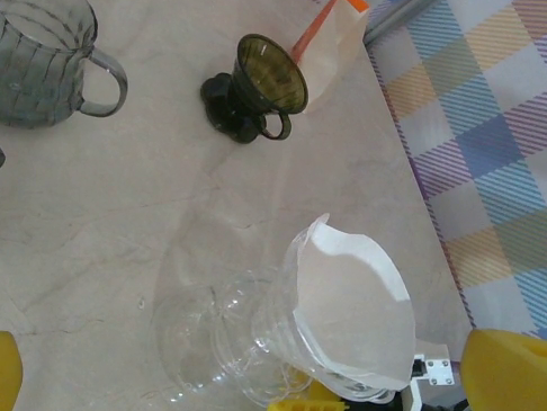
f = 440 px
> need distance the spot at pixel (42, 125) to the dripper at pixel (353, 304)
279 mm
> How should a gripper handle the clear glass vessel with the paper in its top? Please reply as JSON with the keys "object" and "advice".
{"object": "clear glass vessel", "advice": "Grip it gently and keep it upright, as glass can break and the paper may slip out."}
> Find how much deeper the spot at pixel (307, 50) is than the dripper at pixel (353, 304) in this image.
330 mm
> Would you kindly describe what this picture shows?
A clear glass vessel lined with white paper, a small dark glass cup and a grey glass jug stand on a pale marbled surface, with a checked patterned cloth at the right and yellow gripper parts at the edges.
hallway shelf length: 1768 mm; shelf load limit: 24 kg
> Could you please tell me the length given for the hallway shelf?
1768 mm
> How far does the spot at pixel (466, 76) lie from the point of view of this shot?
840 mm
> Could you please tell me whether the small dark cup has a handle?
Yes, it does.
